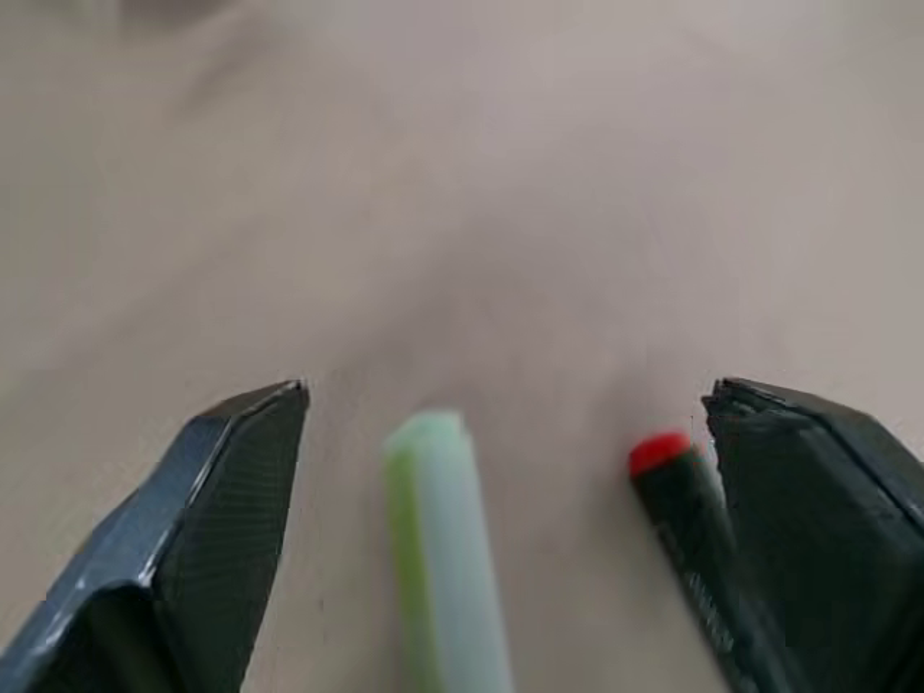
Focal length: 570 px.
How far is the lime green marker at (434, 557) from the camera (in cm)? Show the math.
Physical size: about 2.1 cm
Endpoints: (395, 564), (488, 548)
Size in pixels = sqrt((488 - 395)^2 + (564 - 548)^2) = 94 px
Depth = focal length * physical size / size in pixels = 570 * 2.1 / 94 = 12.7 cm
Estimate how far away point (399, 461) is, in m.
0.13
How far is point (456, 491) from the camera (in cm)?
13.3
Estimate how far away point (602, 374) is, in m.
0.15
